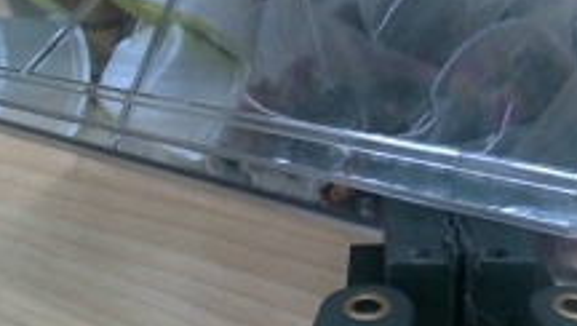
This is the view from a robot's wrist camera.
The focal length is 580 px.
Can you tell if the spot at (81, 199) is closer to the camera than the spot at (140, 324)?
no
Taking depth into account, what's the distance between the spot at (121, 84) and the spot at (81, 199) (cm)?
I'd say 10.1 centimeters.
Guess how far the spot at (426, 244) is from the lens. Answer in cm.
Looks like 8.3 centimeters.
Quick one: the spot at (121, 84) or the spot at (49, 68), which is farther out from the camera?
That would be the spot at (49, 68).
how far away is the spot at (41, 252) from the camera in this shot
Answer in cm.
It's roughly 26.6 centimeters from the lens.
